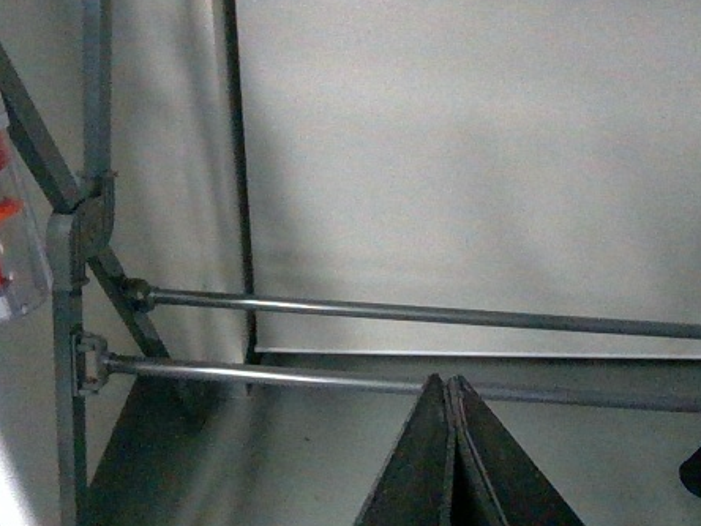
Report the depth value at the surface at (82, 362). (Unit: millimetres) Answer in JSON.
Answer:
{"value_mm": 861}
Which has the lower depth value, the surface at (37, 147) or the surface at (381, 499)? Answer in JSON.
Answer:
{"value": "surface at (381, 499)"}
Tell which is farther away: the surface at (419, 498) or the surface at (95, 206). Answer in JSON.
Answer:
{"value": "surface at (95, 206)"}
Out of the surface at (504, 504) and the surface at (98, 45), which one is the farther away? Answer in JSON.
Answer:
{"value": "surface at (98, 45)"}
